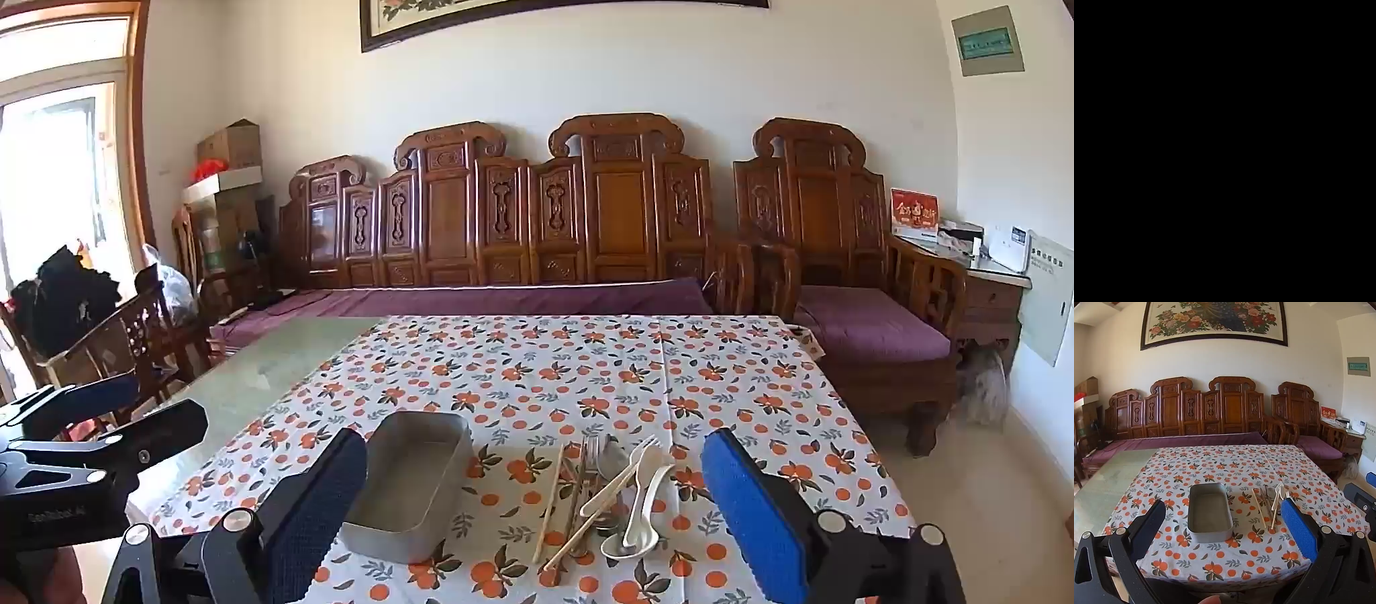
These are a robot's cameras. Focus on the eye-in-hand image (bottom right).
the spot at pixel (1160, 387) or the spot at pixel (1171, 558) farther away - the spot at pixel (1160, 387)
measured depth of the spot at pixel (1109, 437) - 1.51 meters
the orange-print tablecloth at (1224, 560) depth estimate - 0.29 meters
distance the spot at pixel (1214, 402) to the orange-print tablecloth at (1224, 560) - 1.48 meters
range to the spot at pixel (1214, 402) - 1.51 meters
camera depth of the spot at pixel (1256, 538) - 0.35 meters
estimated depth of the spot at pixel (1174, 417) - 1.52 meters
